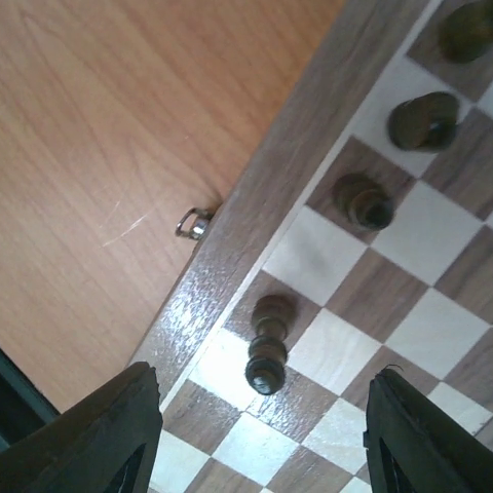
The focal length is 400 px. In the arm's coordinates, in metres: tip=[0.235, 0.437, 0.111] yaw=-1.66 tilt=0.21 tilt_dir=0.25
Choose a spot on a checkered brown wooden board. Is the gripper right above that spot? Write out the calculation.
Checkered brown wooden board: pixel (465, 295)
Where the gripper would land: (280, 288)
Offset right in the image ≈ 0.072 m
Offset up in the image ≈ -0.002 m
Image right, in the arm's axes = (cos(yaw), sin(yaw)) = (cos(-1.66), sin(-1.66)) = (-0.089, -0.996)
Image up, in the arm's axes = (-sin(yaw), cos(yaw)) = (0.996, -0.089)
Move = offset right × image right + offset up × image up = 0.072 × (-0.089, -0.996) + (-0.002) × (0.996, -0.089) = (-0.008, -0.072) m
Target = tip + move = (0.235, 0.437) + (-0.008, -0.072) = (0.227, 0.365) m
Length of the move = √((-0.008)² + (-0.072)²) = 0.072 m
Lined up (within 0.02 m)? 0.072 ≥ 0.02, so no
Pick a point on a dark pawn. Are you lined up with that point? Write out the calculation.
Dark pawn: pixel (422, 122)
Where the gripper would land: (280, 288)
Offset right in the image ≈ 0.041 m
Offset up in the image ≈ 0.062 m
Image right, in the arm's axes = (cos(yaw), sin(yaw)) = (cos(-1.66), sin(-1.66)) = (-0.089, -0.996)
Image up, in the arm's axes = (-sin(yaw), cos(yaw)) = (0.996, -0.089)
Move = offset right × image right + offset up × image up = 0.041 × (-0.089, -0.996) + 0.062 × (0.996, -0.089) = (0.058, -0.046) m
Target = tip + move = (0.235, 0.437) + (0.058, -0.046) = (0.293, 0.391) m
Length of the move = √(0.058² + (-0.046)²) = 0.074 m
Lined up (within 0.02 m)? 0.074 ≥ 0.02, so no
